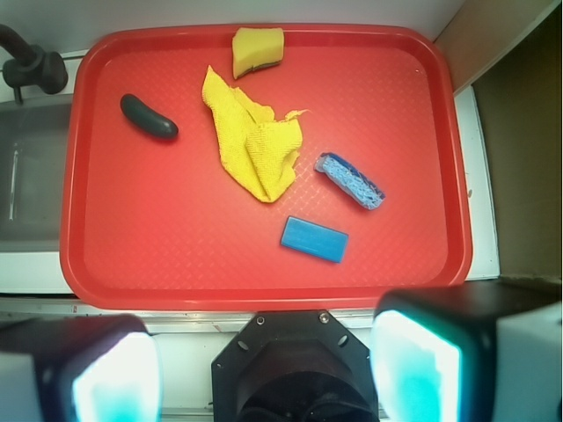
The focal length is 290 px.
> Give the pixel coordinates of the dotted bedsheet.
Not in this picture.
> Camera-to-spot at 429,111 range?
About 299 millimetres.
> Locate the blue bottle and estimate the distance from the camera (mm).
Not in view.
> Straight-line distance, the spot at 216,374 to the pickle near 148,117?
About 251 millimetres.
